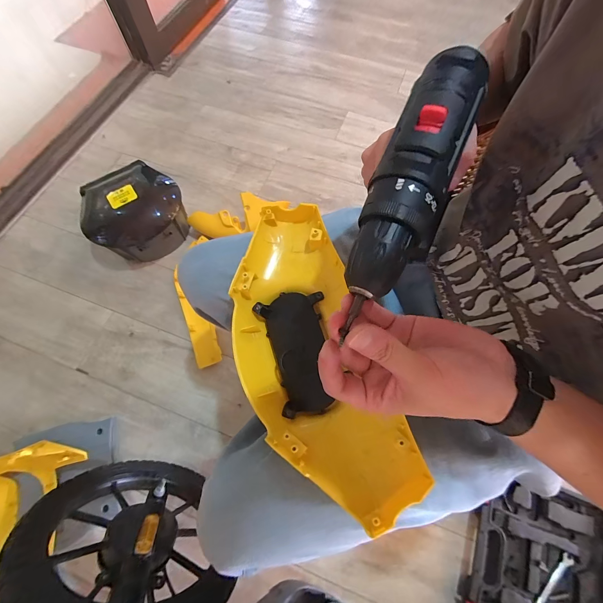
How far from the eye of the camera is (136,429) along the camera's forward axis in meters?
0.752

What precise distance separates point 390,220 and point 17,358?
1.106 metres

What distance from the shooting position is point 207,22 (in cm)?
146.4

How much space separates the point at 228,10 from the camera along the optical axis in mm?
1526

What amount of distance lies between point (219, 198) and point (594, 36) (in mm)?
1022

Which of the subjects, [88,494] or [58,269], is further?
[58,269]

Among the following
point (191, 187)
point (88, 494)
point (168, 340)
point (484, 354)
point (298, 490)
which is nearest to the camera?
point (484, 354)

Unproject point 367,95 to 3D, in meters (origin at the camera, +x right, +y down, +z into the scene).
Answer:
(0.320, -0.995, 1.327)

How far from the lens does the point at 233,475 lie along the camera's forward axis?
0.977 feet

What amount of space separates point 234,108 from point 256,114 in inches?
4.22

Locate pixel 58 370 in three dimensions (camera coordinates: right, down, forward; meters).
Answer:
(-0.707, 0.200, 0.799)

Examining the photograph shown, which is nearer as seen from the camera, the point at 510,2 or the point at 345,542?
the point at 345,542

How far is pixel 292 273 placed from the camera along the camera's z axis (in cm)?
38.5

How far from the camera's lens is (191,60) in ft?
4.434

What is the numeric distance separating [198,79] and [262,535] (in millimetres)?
1696

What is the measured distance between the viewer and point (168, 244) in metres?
0.909

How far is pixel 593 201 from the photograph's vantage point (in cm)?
19.4

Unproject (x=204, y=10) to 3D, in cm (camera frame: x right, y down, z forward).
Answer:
(-51.1, -153.4, 144.8)

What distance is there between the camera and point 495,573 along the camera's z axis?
633 millimetres

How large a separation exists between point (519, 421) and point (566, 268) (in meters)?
0.130

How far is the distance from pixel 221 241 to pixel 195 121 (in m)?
1.108

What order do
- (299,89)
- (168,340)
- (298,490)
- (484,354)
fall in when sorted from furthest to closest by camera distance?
(299,89), (168,340), (298,490), (484,354)

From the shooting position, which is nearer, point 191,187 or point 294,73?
point 191,187
